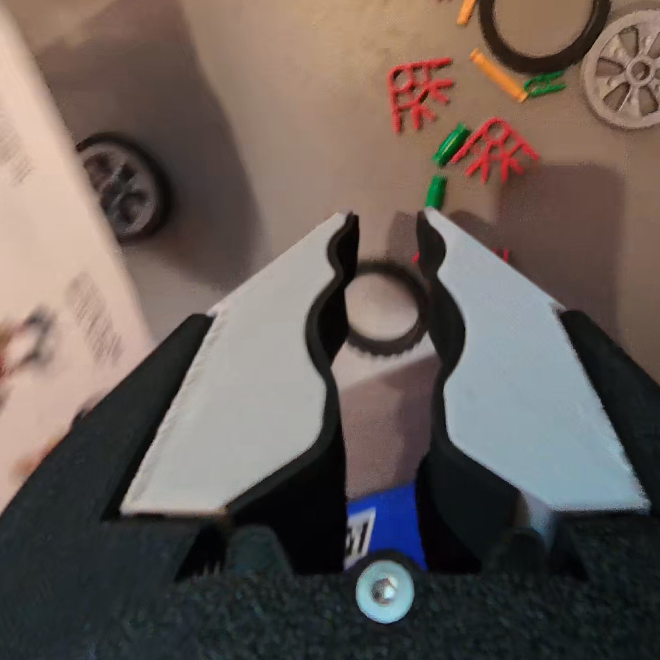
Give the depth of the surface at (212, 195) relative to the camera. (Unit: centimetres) Maybe 21.6 cm.
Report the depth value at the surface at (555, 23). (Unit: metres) 0.157 m or so.
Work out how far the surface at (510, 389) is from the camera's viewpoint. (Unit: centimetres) About 7.8 cm.
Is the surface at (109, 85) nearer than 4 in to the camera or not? no
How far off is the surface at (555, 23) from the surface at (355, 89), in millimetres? I'd say 76 mm.
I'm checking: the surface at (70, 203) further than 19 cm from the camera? no
